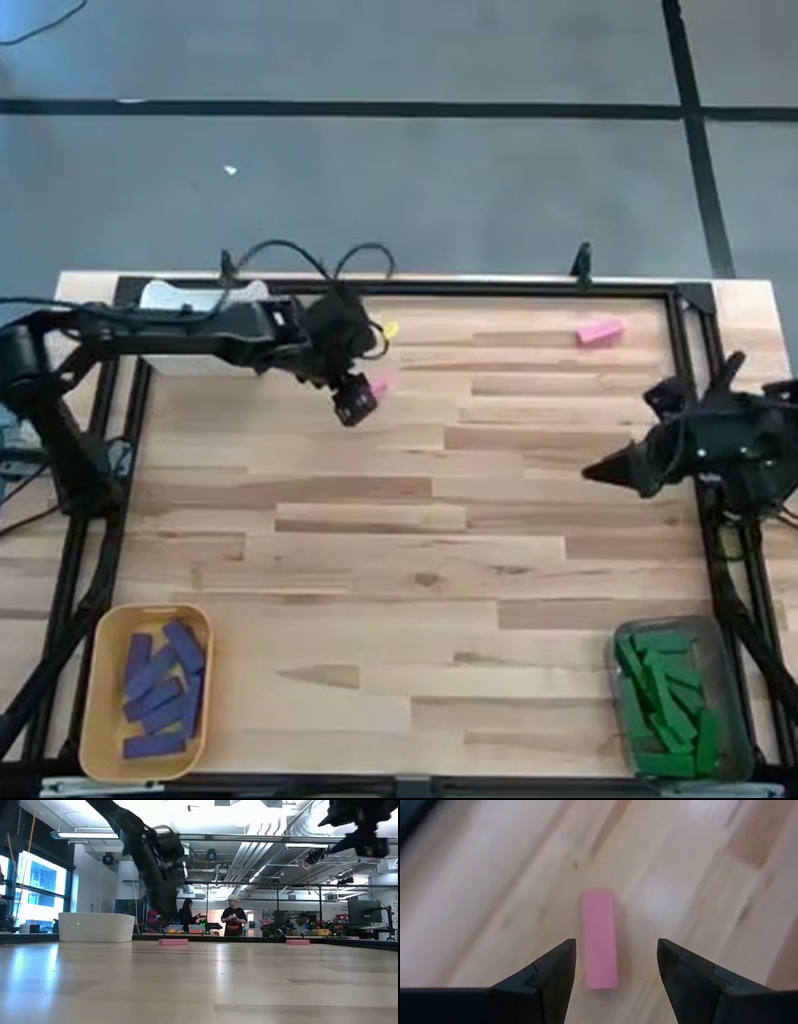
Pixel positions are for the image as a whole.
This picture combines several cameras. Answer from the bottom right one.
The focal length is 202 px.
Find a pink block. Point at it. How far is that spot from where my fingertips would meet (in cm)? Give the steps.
Where the fingertips would meet: at (619, 948), depth ≈ 11.0 cm
Pink block: at (599, 938), depth ≈ 16.0 cm
Forward = object depth - fingertip depth = 16.0 - 11.0 = 5.0 cm
Right of the fingertips ≈ -1.1 cm
Down from the fingertips ≈ 0.0 cm
Total distance = √(forward² + right² + down²) = √(5.0² + (-1.1)² + 0.0²) = 5.1 cm
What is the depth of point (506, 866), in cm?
17.5
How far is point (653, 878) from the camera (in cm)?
17.8
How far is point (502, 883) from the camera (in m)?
0.172
